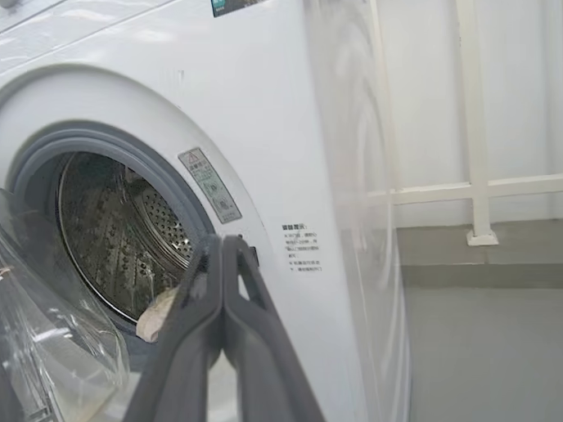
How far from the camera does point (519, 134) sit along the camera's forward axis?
1.033 m

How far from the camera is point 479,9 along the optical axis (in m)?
0.960

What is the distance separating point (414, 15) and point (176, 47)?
85.7 cm

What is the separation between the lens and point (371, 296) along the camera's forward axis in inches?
17.25

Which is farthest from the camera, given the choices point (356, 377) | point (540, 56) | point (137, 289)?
point (540, 56)

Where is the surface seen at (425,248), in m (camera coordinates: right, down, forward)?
(0.368, 0.094, 1.123)

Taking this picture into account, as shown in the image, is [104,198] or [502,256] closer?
[104,198]

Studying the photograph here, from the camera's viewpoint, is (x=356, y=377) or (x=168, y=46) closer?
(x=168, y=46)

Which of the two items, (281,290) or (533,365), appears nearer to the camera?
(281,290)

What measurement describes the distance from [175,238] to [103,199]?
0.485ft

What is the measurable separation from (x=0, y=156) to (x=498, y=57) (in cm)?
104.9

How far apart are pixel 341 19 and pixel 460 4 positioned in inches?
24.15

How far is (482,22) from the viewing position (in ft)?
3.175

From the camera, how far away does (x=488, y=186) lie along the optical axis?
3.431 feet

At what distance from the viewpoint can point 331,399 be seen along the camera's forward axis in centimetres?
40.5

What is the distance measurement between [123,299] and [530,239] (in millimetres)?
988

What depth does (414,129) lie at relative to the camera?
1084 millimetres

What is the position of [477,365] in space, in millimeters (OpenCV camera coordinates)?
(360, 288, 832)

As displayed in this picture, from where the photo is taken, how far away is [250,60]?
1.031 feet

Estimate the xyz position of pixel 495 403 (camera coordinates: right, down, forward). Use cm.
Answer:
(35.3, 32.1, 75.0)

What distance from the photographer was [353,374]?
15.27 inches

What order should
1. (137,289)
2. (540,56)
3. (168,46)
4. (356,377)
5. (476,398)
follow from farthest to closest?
(540,56), (476,398), (137,289), (356,377), (168,46)

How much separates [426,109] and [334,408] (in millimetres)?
852
